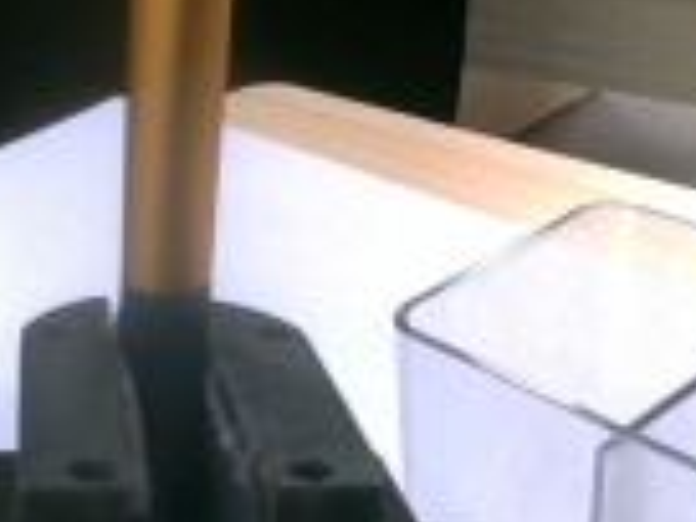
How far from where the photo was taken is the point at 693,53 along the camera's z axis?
1.58 m

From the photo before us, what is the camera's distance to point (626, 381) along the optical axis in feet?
0.79

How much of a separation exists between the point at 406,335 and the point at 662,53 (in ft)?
4.88

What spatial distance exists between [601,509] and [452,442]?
0.03 metres

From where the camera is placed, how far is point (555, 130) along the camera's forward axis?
2.10 metres

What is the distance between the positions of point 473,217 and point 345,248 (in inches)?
2.00

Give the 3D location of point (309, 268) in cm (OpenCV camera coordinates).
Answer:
(-1.6, 0.3, 42.5)

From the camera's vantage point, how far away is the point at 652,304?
233 mm

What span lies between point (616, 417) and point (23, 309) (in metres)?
0.24

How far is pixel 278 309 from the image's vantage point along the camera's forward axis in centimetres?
39.9

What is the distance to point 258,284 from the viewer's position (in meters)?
0.42

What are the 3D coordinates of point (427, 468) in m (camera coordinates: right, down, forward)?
(0.013, 0.038, 0.209)

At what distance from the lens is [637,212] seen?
0.23 metres

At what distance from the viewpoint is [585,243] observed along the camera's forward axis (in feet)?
0.75

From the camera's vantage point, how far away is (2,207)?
1.611ft

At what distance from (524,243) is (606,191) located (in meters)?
0.30

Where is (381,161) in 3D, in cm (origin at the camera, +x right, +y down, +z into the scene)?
(1.3, -4.7, 55.4)
